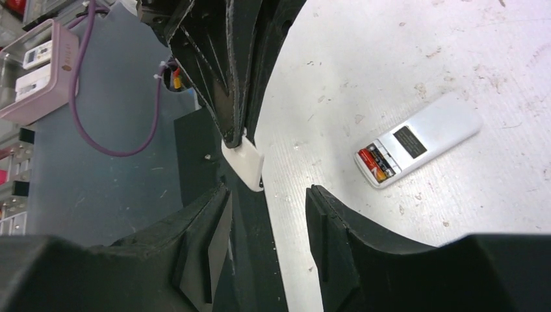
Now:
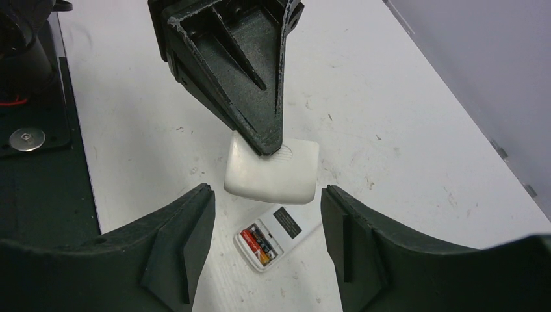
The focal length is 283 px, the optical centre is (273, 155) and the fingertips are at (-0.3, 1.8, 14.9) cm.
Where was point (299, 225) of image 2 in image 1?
[424, 144]
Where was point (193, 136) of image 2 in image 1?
[321, 68]
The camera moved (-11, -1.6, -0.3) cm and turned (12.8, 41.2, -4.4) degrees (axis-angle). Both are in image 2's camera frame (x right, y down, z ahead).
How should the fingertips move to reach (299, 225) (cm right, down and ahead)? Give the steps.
In image 1: (424, 144)
Lens distortion: small
Corrected for the turn = (424, 144) rotated by (-12.8, -41.2, 4.4) degrees = (205, 212)
Disparity in x = 205 - 299 = -94 px
Pixels from centre = 205 - 273 = -68 px
Depth = (focal length * move right - pixels from centre * move ahead) / disparity = (283 * (-11) - (-68) * (-0.3)) / (-94) = (-3113 - 20.4) / (-94) = -3133.4 / (-94) = 33.3 cm
Right of the camera = (x - centre x) * depth / focal length = (299 - 273) * 33.3 / 283 = 3.1 cm
Down from the camera = (y - centre y) * depth / focal length = (225 - 155) * 33.3 / 283 = 8.2 cm
Offset = (right, down, depth) - fingertips = (3.1, 8.2, 33.3) - (-0.3, 1.8, 14.9) = (3.4, 6.4, 18.4) cm
Would closing now pinch that exact spot? no
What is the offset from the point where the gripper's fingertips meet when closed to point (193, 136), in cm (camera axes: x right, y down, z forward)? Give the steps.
In image 1: (321, 68)
Lens distortion: small
Corrected for the turn = (321, 68) rotated by (-12.8, -41.2, 4.4) degrees = (106, 124)
Disparity in x = 106 - 193 = -87 px
Pixels from centre = 106 - 273 = -167 px
Depth = (focal length * move right - pixels from centre * move ahead) / disparity = (283 * (-11) - (-167) * (-0.3)) / (-87) = (-3113 - 50.1) / (-87) = -3163.1 / (-87) = 36.4 cm
Right of the camera = (x - centre x) * depth / focal length = (193 - 273) * 36.4 / 283 = -10.3 cm
Down from the camera = (y - centre y) * depth / focal length = (136 - 155) * 36.4 / 283 = -2.4 cm
Offset = (right, down, depth) - fingertips = (-10.3, -2.4, 36.4) - (-0.3, 1.8, 14.9) = (-10.0, -4.2, 21.5) cm
Would closing now pinch that exact spot? no
